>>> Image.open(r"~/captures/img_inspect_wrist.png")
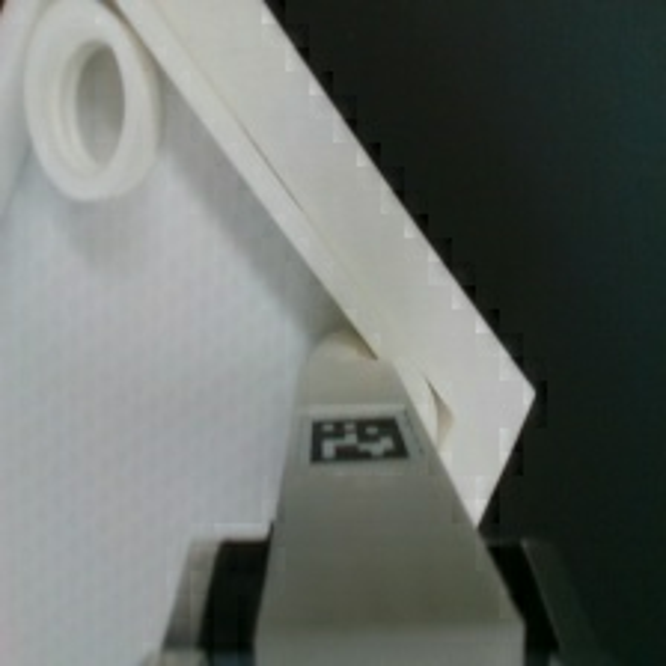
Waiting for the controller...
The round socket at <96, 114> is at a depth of 0.165 metres.
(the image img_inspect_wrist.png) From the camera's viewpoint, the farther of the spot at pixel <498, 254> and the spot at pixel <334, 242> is the spot at pixel <498, 254>.
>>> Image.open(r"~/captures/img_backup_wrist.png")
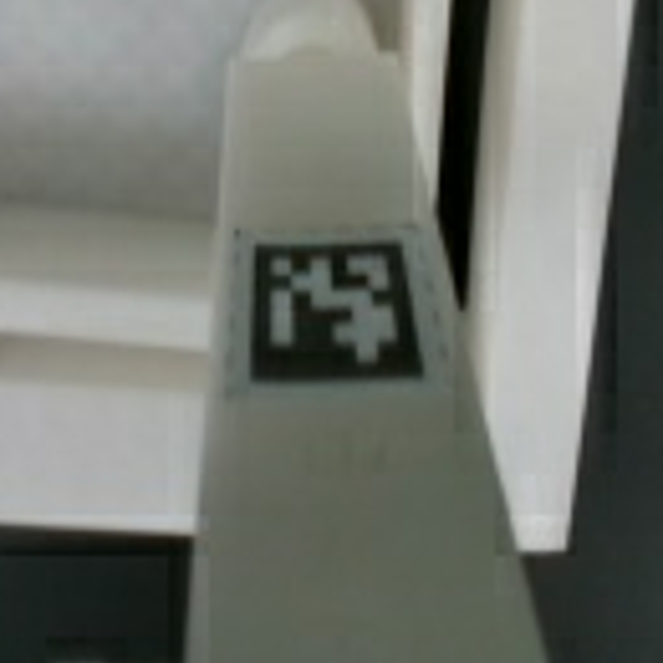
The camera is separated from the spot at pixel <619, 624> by 0.221 metres.
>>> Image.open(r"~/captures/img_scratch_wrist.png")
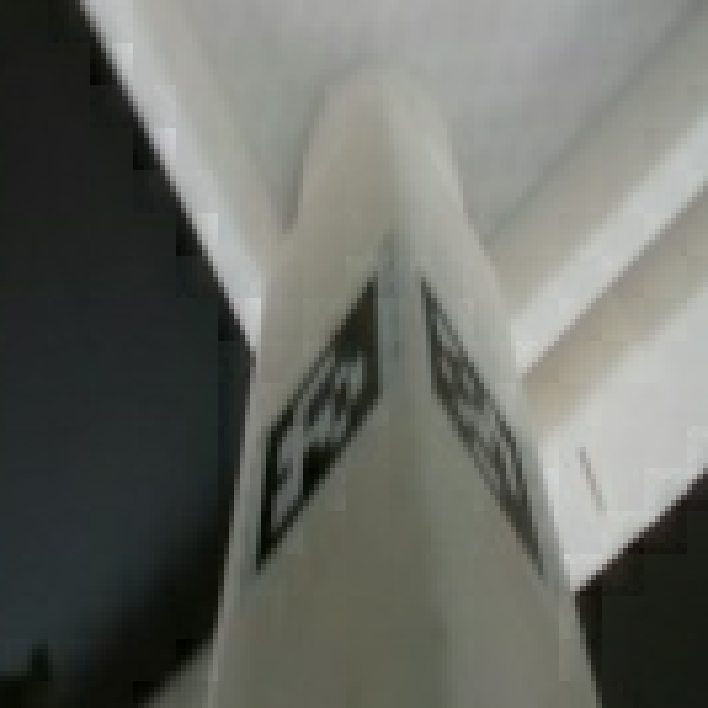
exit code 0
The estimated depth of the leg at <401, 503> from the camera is 0.082 metres.
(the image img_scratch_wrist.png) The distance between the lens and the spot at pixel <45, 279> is 0.191 metres.
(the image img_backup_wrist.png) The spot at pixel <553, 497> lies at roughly 0.178 metres from the camera.
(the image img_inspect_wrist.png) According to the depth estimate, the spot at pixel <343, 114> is 0.175 metres from the camera.
